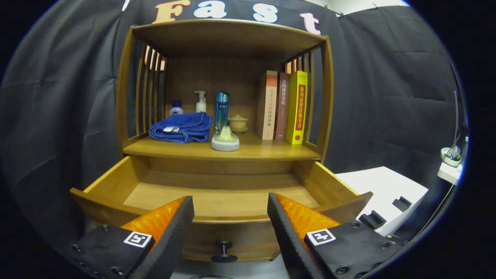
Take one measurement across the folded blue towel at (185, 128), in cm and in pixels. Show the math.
Real size ≈ 19.6 cm
Edge pixels: (149, 131), (210, 126)
Apparent size = sqrt((210 - 149)^2 + (131 - 126)^2) = 61 px
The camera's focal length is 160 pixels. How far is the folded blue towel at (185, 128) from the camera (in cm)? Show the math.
Depth = focal length * real size / apparent size = 160 * 19.6 / 61 = 51.4 cm
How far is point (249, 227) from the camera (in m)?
0.19
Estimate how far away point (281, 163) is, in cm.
52.6
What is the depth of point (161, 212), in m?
0.11
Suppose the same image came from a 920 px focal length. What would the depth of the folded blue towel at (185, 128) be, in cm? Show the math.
Depth = focal length * real size / apparent size = 920 * 19.6 / 61 = 295.6 cm
